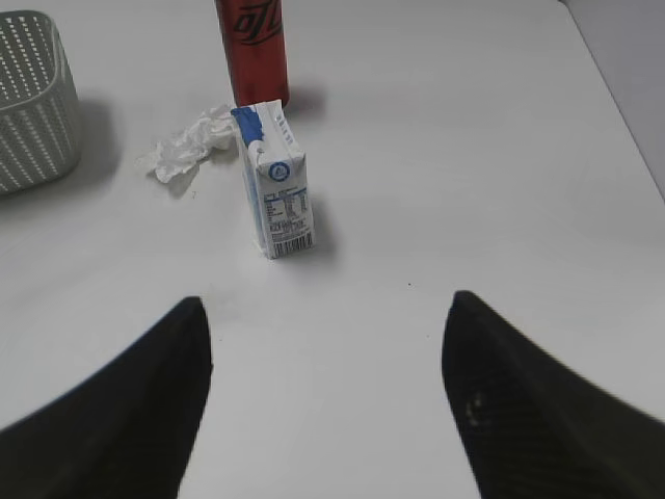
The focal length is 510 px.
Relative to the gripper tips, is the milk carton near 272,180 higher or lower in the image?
Higher.
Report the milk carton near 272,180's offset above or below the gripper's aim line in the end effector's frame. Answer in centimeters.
3.4 cm down.
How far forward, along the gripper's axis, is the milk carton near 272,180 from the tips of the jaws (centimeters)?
Around 21.6 cm.
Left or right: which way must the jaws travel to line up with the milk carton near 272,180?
Left.
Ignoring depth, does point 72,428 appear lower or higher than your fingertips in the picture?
Lower.
